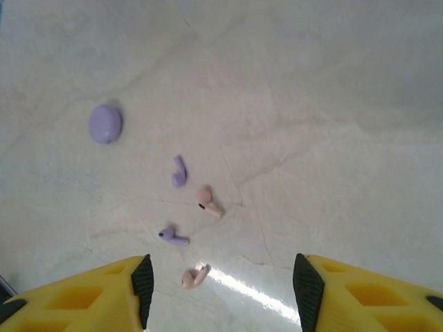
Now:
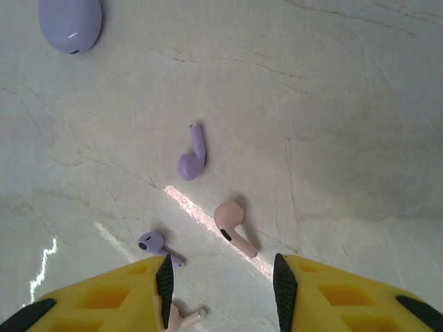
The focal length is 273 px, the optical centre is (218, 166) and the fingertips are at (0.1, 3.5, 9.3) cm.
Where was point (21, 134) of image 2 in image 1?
[80, 203]
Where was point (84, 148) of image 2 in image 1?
[120, 196]
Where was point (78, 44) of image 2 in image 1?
[109, 137]
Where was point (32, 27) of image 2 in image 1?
[83, 138]
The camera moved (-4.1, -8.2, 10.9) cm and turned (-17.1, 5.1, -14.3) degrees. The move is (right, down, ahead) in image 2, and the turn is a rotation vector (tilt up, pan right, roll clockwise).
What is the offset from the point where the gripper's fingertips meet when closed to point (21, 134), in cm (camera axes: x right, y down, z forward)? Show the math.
Match in image 1: (80, 203)
Lens distortion: small
Corrected for the turn = (80, 203) rotated by (17.1, -5.1, 14.3) degrees = (49, 80)
Shift in y = 80 − 134 = -54 px
Pixels from centre = 80 − 166 = -86 px
Depth = (focal length × move down − pixels from centre × move ahead) / shift = (273 × (-8.2) − (-86) × 10.9) / (-54) = (-2238.6 − (-937.4)) / (-54) = -1301.2 / (-54) = 24.1 cm
Right of the camera ≈ -17.6 cm
Down from the camera ≈ -2.9 cm
From the fingertips = (right, down, depth) − fingertips = (-17.6, -2.9, 24.1) − (0.1, 3.5, 9.3) = (-17.7, -6.4, 14.8) cm
Between the fingers? no
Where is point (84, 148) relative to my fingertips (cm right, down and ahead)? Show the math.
Match in image 1: (120, 196)
Lens distortion: small
Corrected for the turn = (120, 196) rotated by (17.1, -5.1, 14.3) degrees = (94, 84)
Shift in y = 84 − 148 = -64 px
Pixels from centre = 84 − 166 = -82 px
Depth = (focal length × move down − pixels from centre × move ahead) / shift = (273 × (-8.2) − (-82) × 10.9) / (-64) = (-2238.6 − (-893.8)) / (-64) = -1344.8 / (-64) = 21.0 cm
Right of the camera ≈ -10.5 cm
Down from the camera ≈ -1.5 cm
From the fingertips = (right, down, depth) − fingertips = (-10.5, -1.5, 21.0) − (0.1, 3.5, 9.3) = (-10.6, -5.0, 11.7) cm
Between the fingers? no
